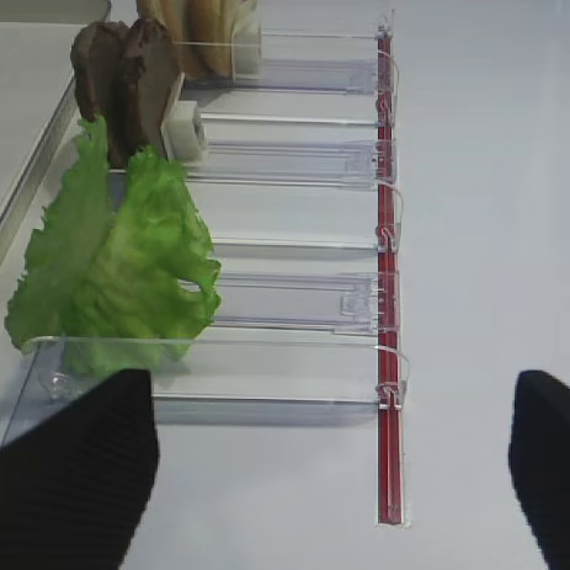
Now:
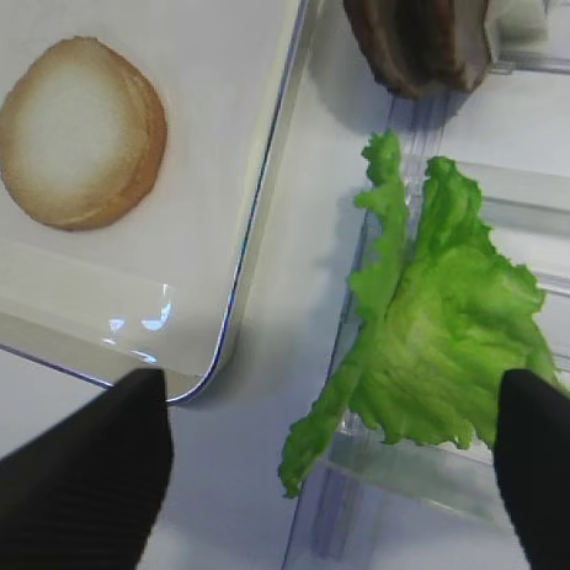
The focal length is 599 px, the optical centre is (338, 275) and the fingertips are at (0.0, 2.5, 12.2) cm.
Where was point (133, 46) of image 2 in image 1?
out of view
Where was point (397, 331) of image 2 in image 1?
[103, 253]
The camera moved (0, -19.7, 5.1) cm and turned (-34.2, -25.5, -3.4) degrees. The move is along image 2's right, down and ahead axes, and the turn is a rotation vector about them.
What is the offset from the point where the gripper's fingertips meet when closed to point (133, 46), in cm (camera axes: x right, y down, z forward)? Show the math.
Match in image 1: out of view, so can't triangulate
Estimated depth ≈ 30.9 cm
Right of the camera = (x - centre x) · depth / focal length = (133 - 338) · 30.9 / 599 = -10.6 cm
Down from the camera = (y - centre y) · depth / focal length = (46 - 275) · 30.9 / 599 = -11.8 cm
Offset = (right, down, depth) - fingertips = (-10.6, -11.8, 30.9) - (0.0, 2.5, 12.2) = (-10.6, -14.3, 18.7) cm
Is that point where the fingertips would close? no
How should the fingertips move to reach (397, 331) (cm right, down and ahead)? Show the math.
Match in image 1: (103, 253)
Lens distortion: small
With the camera's turn undone = (103, 253) rotated by (34.2, 25.5, 3.4) degrees = (383, -161)
Parallax in y = -161 - 331 = -492 px
Pixels from centre = -161 - 275 = -436 px
Depth = (focal length · move down - pixels from centre · move ahead) / parallax = (599 · (-19.7) - (-436) · 5.1) / (-492) = (-11800.3 - (-2223.6)) / (-492) = -9576.7 / (-492) = 19.5 cm
Right of the camera = (x - centre x) · depth / focal length = (397 - 338) · 19.5 / 599 = 1.9 cm
Down from the camera = (y - centre y) · depth / focal length = (331 - 275) · 19.5 / 599 = 1.8 cm
Offset = (right, down, depth) - fingertips = (1.9, 1.8, 19.5) - (0.0, 2.5, 12.2) = (1.9, -0.7, 7.3) cm
Is that point where the fingertips would close? no
